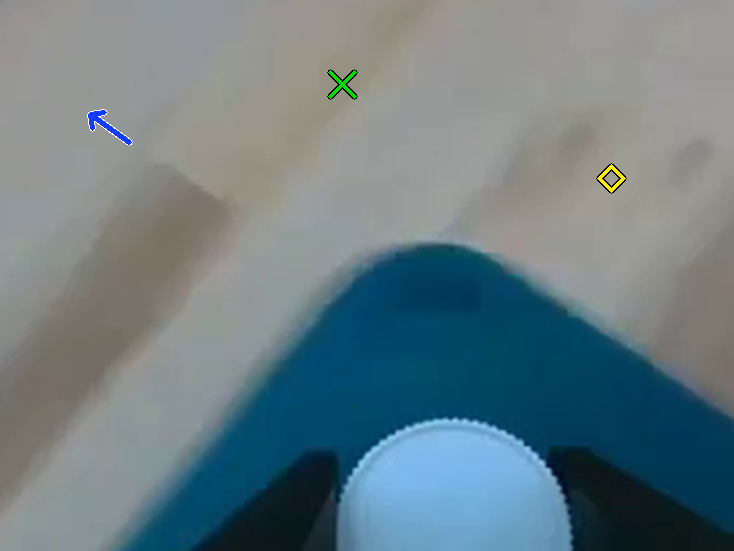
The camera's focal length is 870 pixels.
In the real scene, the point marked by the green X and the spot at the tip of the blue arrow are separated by 7.0 cm, point to point.
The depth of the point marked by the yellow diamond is 21.3 cm.
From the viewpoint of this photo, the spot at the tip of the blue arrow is 24.1 cm away.
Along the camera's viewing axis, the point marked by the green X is 23.5 cm out.
